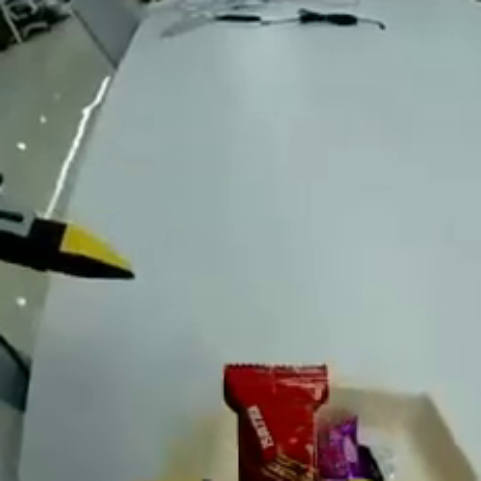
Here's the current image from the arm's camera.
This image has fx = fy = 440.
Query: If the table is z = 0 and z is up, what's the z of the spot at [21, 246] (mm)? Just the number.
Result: 130
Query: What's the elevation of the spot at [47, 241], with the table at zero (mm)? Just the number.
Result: 129
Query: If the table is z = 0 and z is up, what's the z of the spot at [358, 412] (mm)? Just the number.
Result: 19
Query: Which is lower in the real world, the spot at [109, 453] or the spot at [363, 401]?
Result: spot at [109, 453]
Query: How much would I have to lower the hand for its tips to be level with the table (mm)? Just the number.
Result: 147
